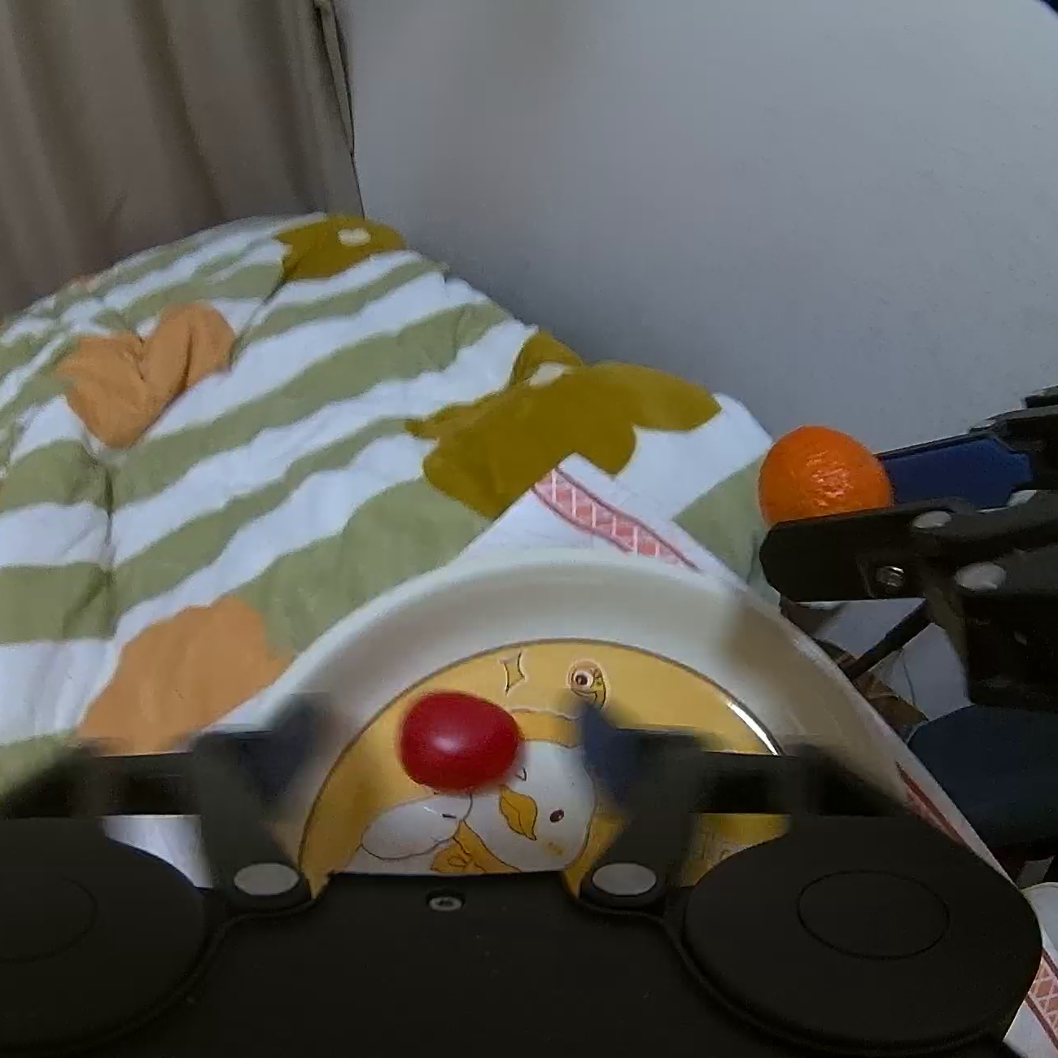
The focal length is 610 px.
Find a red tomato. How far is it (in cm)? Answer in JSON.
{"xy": [457, 744], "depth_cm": 16.2}
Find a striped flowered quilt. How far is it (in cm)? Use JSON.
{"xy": [101, 519], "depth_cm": 49.6}
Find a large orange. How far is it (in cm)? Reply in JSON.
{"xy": [815, 472], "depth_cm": 11.8}
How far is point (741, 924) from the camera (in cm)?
4.9
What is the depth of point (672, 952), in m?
0.05
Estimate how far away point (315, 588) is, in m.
0.39
